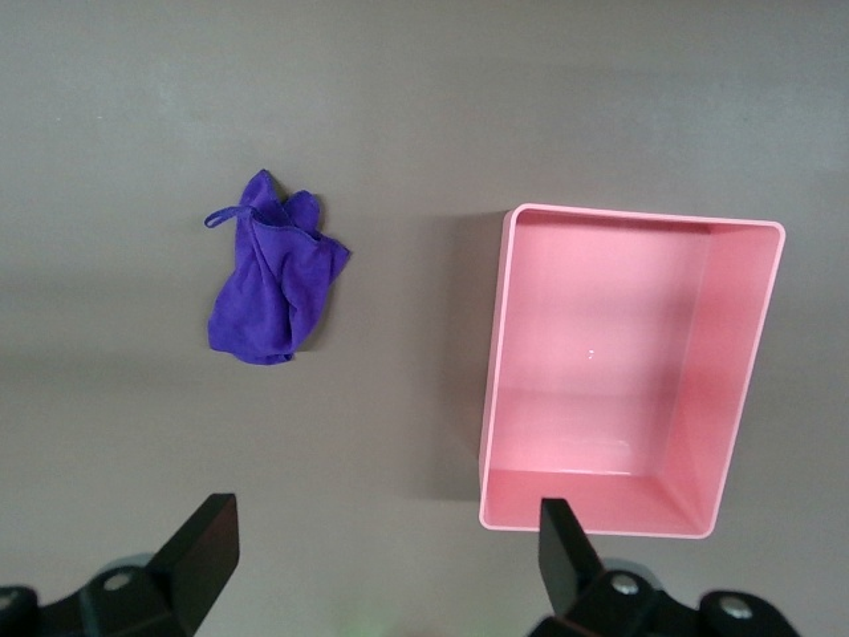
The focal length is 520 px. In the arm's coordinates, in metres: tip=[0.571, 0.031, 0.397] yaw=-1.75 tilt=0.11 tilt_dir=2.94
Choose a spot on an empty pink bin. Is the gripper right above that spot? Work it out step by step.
Empty pink bin: pixel (494, 358)
Where the gripper would land: (414, 290)
Offset right in the picture ≈ 0.080 m
Offset up in the picture ≈ -0.062 m
Picture right, in the arm's axes = (cos(yaw), sin(yaw)) = (cos(-1.75), sin(-1.75)) = (-0.178, -0.984)
Picture up, in the arm's axes = (-sin(yaw), cos(yaw)) = (0.984, -0.178)
Move = offset right × picture right + offset up × picture up = 0.080 × (-0.178, -0.984) + (-0.062) × (0.984, -0.178) = (-0.075, -0.068) m
New position = tip + move = (0.571, 0.031) + (-0.075, -0.068) = (0.496, -0.037) m
Distance to move = √((-0.075)² + (-0.068)²) = 0.101 m
Lined up (within 0.02 m)? 0.101 ≥ 0.02, so no
